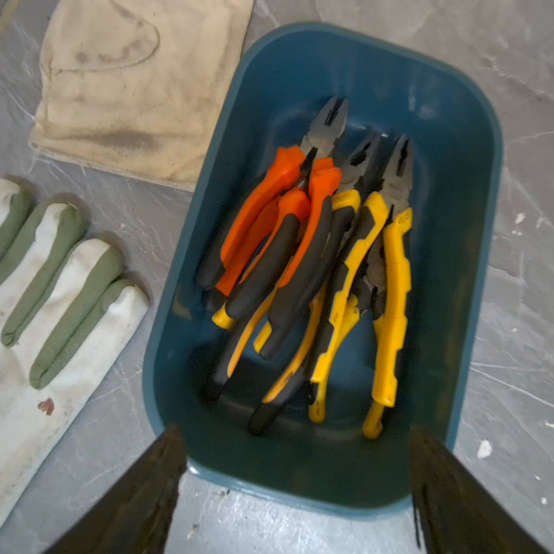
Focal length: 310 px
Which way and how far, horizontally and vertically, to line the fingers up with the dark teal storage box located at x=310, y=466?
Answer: 1.0 cm to the right and 8.9 cm down
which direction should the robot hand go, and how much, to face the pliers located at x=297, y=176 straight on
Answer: 0.3 cm to the right and 4.6 cm up
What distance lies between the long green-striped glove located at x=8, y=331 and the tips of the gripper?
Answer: Approximately 21.5 cm
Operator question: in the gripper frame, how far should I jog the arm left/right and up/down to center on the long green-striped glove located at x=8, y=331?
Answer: 18.6 cm to the left and 3.8 cm down
